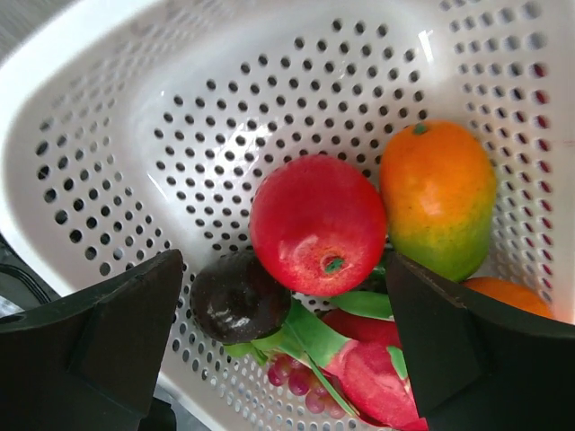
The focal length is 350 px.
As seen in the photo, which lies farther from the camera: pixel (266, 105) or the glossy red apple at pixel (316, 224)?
pixel (266, 105)
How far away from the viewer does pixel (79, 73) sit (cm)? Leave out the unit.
12.3
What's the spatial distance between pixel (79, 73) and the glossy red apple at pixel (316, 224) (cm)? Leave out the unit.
11.3
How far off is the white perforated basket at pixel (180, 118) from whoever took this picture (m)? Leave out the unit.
0.204
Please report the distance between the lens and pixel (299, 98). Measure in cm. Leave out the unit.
20.2
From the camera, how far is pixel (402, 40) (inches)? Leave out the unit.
7.3
